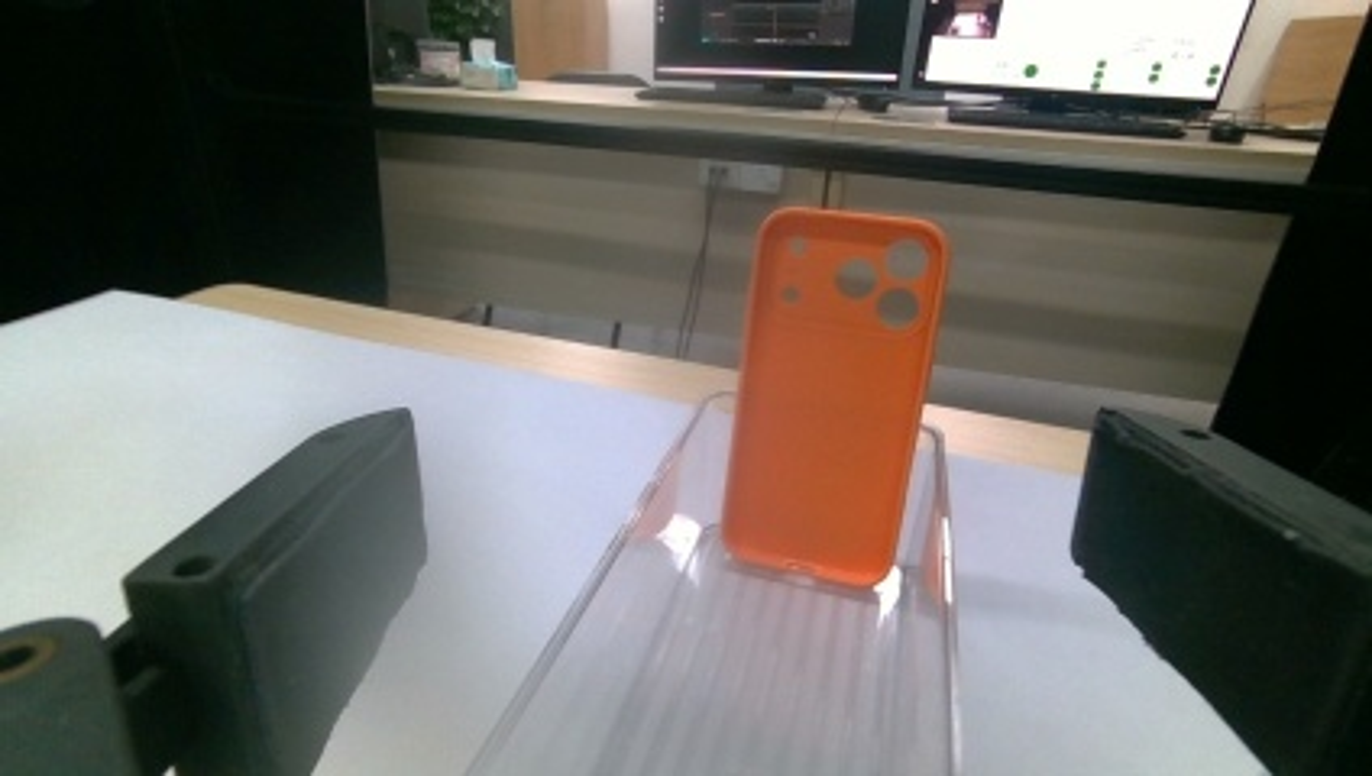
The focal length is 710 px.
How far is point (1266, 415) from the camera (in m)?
1.07
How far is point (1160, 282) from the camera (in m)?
1.34
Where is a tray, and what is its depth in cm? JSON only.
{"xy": [723, 670], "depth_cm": 26.0}
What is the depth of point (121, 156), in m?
1.23
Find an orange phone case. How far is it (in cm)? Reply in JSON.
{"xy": [849, 266], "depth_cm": 28.1}
